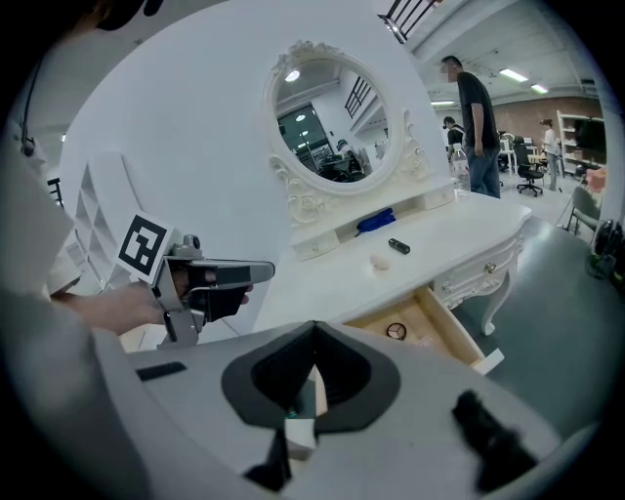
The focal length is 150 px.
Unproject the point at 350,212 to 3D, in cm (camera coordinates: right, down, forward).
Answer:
(13.5, -15.0, 57.5)

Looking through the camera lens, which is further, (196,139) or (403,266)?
(196,139)

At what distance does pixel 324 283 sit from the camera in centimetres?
41.3

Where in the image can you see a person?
[476, 106]

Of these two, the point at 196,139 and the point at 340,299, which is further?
the point at 196,139

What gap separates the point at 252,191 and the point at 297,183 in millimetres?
207

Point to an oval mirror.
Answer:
(332, 121)

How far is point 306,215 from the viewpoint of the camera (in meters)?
0.619

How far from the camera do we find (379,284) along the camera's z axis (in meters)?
0.322

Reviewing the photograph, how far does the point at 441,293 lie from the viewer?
33.2 cm

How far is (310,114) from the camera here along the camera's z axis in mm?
3679

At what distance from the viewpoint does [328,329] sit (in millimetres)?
92

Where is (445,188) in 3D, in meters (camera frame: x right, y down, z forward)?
(0.518, -0.244, 0.454)

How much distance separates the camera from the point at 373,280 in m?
0.341

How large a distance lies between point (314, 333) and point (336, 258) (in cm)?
41.6

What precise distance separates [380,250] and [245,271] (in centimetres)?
39.4

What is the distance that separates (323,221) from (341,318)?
42.1 centimetres

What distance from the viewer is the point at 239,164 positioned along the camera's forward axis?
0.538m

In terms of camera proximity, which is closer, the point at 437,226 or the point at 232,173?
the point at 437,226
